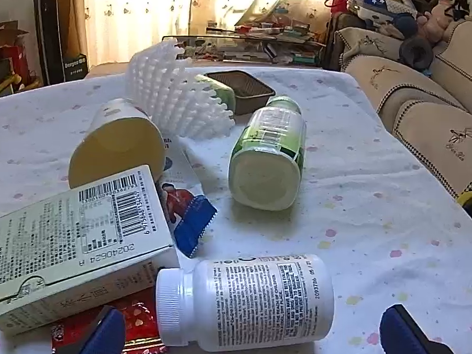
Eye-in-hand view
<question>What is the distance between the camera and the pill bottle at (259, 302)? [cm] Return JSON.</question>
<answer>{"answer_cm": 14.1}</answer>
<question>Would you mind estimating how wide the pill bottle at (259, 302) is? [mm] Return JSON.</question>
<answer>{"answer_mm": 44}</answer>
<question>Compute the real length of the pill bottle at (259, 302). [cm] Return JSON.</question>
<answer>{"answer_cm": 8.2}</answer>
